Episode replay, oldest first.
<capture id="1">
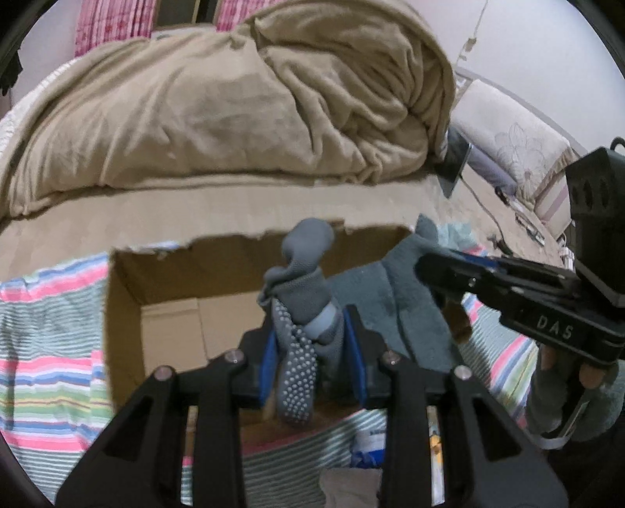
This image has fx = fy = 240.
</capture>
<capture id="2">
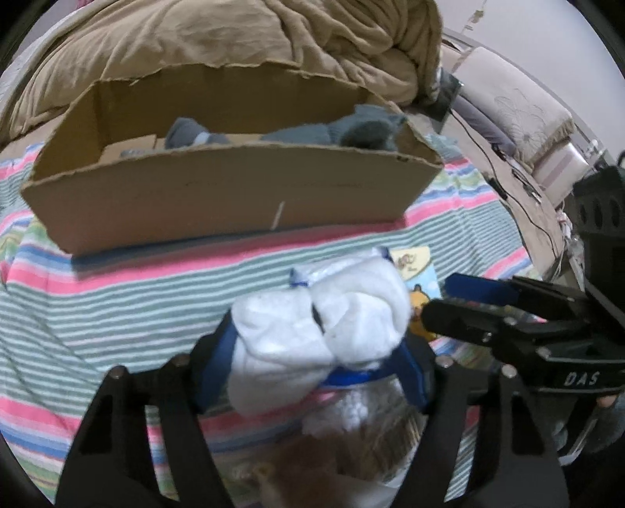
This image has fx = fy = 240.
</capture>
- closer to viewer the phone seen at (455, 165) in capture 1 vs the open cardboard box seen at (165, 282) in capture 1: the open cardboard box
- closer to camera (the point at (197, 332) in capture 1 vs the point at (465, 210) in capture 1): the point at (197, 332) in capture 1
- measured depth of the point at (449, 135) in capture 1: 58 centimetres
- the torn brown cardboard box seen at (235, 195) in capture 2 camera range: 11 centimetres
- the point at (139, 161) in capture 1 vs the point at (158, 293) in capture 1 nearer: the point at (158, 293) in capture 1
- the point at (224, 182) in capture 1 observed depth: 33 centimetres
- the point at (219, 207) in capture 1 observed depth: 31 centimetres
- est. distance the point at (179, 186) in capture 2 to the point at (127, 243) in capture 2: 6 centimetres
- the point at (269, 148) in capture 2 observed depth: 9 centimetres
